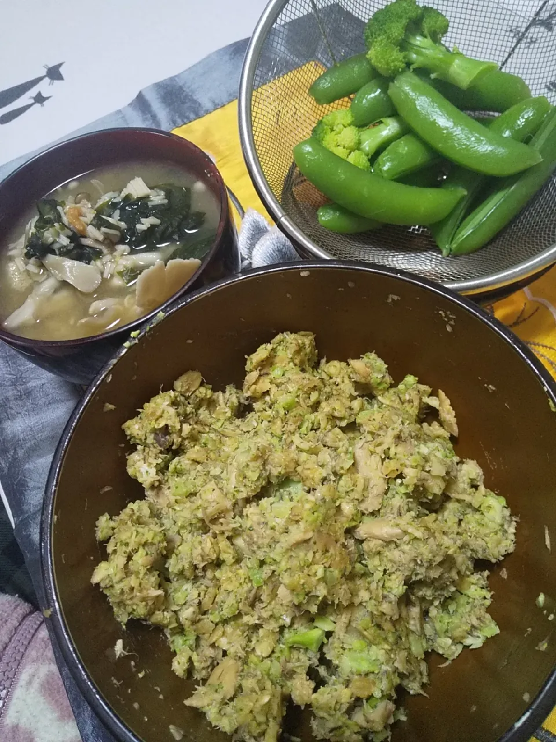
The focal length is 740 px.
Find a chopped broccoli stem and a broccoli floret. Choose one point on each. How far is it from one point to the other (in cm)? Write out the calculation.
Chopped broccoli stem: pixel (381, 134), depth ≈ 32.1 cm
Broccoli floret: pixel (341, 137), depth ≈ 32.1 cm
Offset across the image ≈ 1.7 cm
Depth offset = 32.1 - 32.1 = 0.0 cm
Total distance = sqrt(offset across the image^2 + depth offset^2) = sqrt(1.7^2 + 0.0^2) = 1.7 cm
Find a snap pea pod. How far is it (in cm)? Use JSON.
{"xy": [370, 189], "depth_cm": 30.1}
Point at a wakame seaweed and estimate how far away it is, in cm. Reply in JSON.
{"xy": [132, 222], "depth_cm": 31.4}
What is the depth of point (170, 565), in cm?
24.4
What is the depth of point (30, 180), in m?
0.313
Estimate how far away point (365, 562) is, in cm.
23.9
